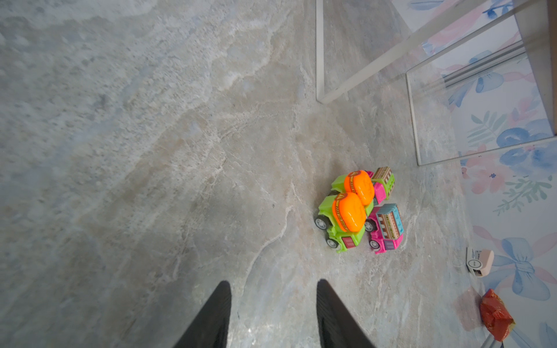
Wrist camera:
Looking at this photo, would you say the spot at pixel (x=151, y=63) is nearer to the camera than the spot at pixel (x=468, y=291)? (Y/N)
Y
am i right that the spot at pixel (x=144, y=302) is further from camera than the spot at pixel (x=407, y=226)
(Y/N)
N
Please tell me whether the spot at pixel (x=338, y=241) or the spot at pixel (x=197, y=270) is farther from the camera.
The spot at pixel (x=338, y=241)
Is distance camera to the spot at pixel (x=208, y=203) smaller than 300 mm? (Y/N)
Y
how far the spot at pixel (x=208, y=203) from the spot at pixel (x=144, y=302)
57 mm
